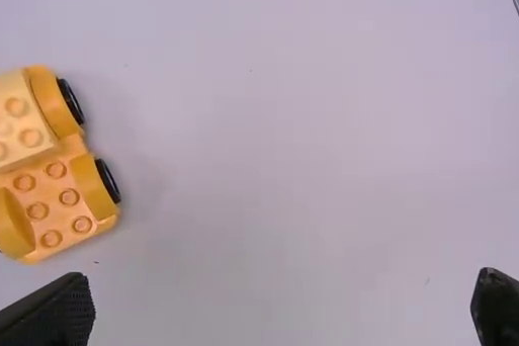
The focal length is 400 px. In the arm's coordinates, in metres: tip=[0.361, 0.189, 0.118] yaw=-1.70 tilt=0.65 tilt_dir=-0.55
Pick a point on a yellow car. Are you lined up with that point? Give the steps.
Yellow car: pixel (36, 165)
Spot straight below the gripper: (207, 238)
Offset right in the image ≈ -0.090 m
Offset up in the image ≈ 0.042 m
Image right, in the arm's axes = (cos(yaw), sin(yaw)) = (cos(-1.70), sin(-1.70)) = (-0.129, -0.992)
Image up, in the arm's axes = (-sin(yaw), cos(yaw)) = (0.992, -0.129)
Move = offset right × image right + offset up × image up = -0.090 × (-0.129, -0.992) + 0.042 × (0.992, -0.129) = (0.053, 0.084) m
Goal = tip + move = (0.361, 0.189) + (0.053, 0.084) = (0.414, 0.273) m
Length of the move = √(0.053² + 0.084²) = 0.099 m
Lined up (within 0.02 m)? 0.099 ≥ 0.02, so no
